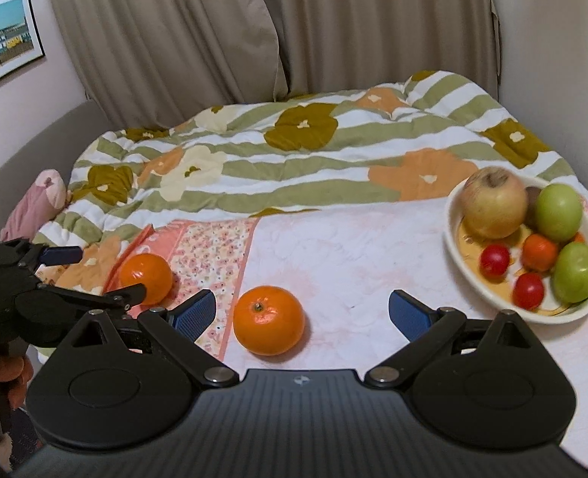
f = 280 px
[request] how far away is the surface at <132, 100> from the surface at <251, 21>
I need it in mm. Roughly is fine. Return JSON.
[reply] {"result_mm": 843}
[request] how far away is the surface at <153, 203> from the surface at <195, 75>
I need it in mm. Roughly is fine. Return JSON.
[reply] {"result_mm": 719}
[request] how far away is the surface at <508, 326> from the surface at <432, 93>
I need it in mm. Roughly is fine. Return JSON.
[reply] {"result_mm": 1077}
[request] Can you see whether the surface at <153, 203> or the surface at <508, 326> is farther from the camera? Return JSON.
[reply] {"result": "surface at <153, 203>"}
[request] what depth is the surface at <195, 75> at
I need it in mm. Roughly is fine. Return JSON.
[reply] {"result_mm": 1112}
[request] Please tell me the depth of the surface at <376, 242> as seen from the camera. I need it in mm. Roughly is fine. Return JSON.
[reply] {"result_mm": 287}
